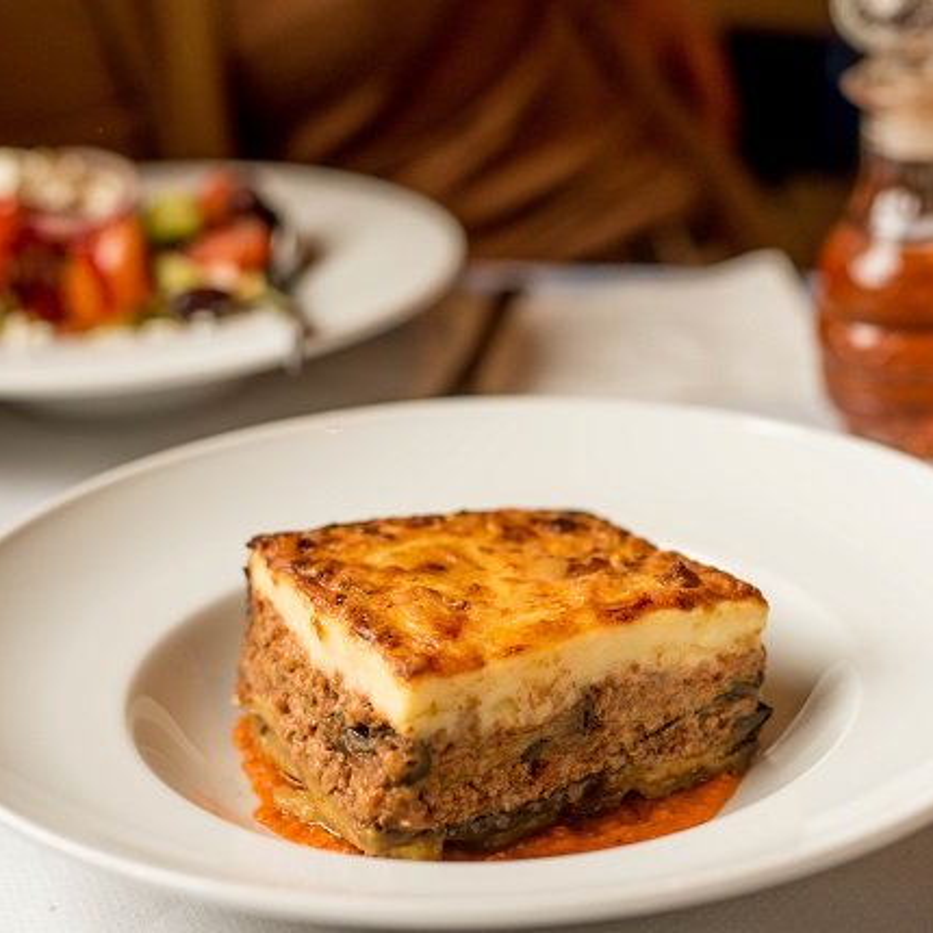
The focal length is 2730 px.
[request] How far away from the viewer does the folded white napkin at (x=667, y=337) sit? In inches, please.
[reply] Approx. 38.2 in.
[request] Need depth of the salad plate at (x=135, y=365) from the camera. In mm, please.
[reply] Approx. 876 mm.
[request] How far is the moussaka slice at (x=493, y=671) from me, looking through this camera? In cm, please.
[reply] Approx. 63.3 cm.
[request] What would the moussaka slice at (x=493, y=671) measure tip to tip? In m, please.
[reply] Approx. 0.125 m.
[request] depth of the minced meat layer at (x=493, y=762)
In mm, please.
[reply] Approx. 646 mm.
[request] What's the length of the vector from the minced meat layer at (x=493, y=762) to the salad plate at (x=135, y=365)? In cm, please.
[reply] Approx. 27.8 cm.
